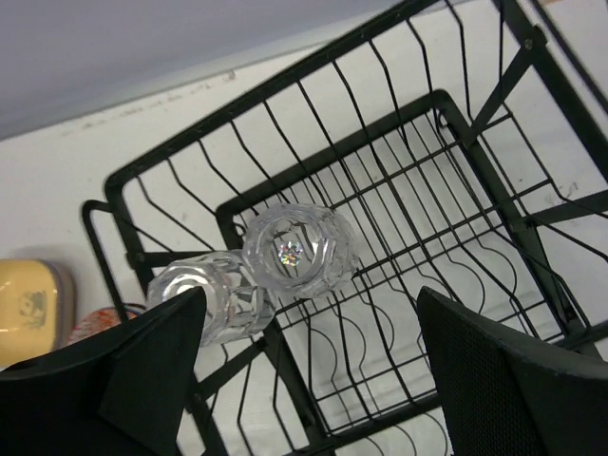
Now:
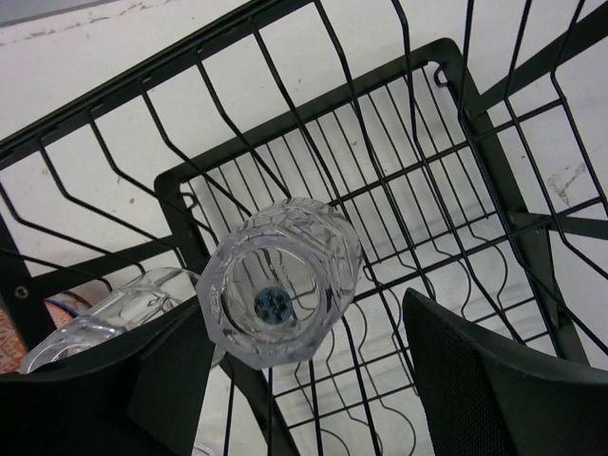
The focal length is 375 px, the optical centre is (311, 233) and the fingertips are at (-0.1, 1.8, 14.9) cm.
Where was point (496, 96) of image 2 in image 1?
[480, 124]
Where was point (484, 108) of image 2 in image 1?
[475, 137]
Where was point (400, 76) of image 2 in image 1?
[408, 121]
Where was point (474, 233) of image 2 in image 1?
[483, 245]
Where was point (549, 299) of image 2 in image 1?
[556, 296]
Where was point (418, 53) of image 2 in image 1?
[420, 102]
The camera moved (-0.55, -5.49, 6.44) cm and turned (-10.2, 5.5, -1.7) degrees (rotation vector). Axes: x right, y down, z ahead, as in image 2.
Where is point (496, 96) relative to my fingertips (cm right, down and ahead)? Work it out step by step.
Match in image 1: (480, 124)
Lens distortion: small
With the camera's turn undone = (480, 124) rotated by (10.2, -5.5, 1.7) degrees = (452, 58)
Parallax in x = 452 − 496 = -44 px
Pixels from centre = 452 − 311 = 141 px
Depth = (focal length × move right − pixels from centre × move ahead) ÷ parallax = (375 × (-0.55) − 141 × 6.44) ÷ (-44) = (-206.25 − 908.04) ÷ (-44) = -1114.29 ÷ (-44) = 25.3 cm
Right of the camera ≈ 12.6 cm
Down from the camera ≈ -9.4 cm
Offset = (right, down, depth) − fingertips = (12.6, -9.4, 25.3) − (-0.1, 1.8, 14.9) = (12.7, -11.2, 10.4) cm
Would the fingertips close on that exact spot? no
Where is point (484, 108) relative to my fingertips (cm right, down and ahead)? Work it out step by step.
Match in image 1: (475, 137)
Lens distortion: small
With the camera's turn undone = (475, 137) rotated by (10.2, -5.5, 1.7) degrees = (446, 72)
Parallax in x = 446 − 484 = -38 px
Pixels from centre = 446 − 311 = 135 px
Depth = (focal length × move right − pixels from centre × move ahead) ÷ parallax = (375 × (-0.55) − 135 × 6.44) ÷ (-38) = (-206.25 − 869.4) ÷ (-38) = -1075.65 ÷ (-38) = 28.3 cm
Right of the camera ≈ 13.3 cm
Down from the camera ≈ -9.6 cm
Offset = (right, down, depth) − fingertips = (13.3, -9.6, 28.3) − (-0.1, 1.8, 14.9) = (13.4, -11.4, 13.4) cm
Would the fingertips close on that exact spot? no
